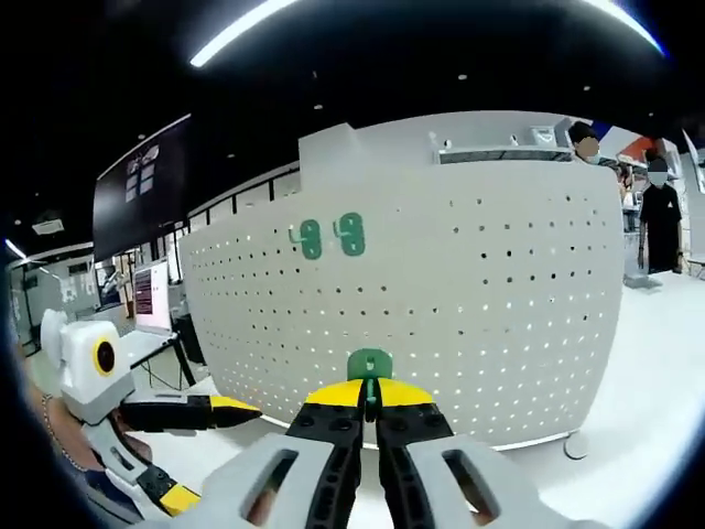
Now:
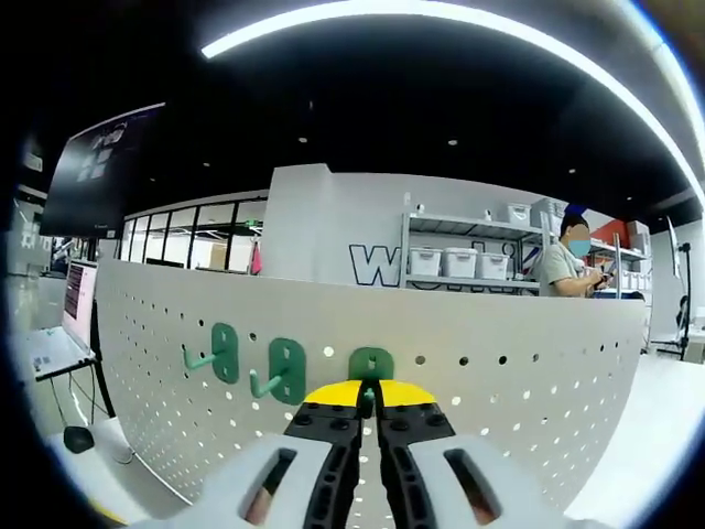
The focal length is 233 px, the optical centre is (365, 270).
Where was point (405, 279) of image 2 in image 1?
hidden
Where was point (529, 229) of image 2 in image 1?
[557, 150]
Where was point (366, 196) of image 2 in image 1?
[393, 144]
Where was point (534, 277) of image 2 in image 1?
hidden
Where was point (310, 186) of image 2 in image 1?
[336, 147]
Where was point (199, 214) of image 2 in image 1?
[236, 202]
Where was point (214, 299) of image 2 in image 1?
[300, 207]
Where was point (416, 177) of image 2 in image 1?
[437, 116]
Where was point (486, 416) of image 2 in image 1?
[478, 239]
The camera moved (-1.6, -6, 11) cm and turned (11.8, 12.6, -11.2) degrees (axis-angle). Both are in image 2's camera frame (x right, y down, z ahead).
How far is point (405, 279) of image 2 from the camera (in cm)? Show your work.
Same point in image 1: hidden, so can't triangulate
Estimated depth ~ 201.4 cm
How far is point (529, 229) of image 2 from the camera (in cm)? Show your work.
Same point in image 1: (557, 150)
Lens distortion: too large to triangulate
Estimated depth ~ 195.5 cm
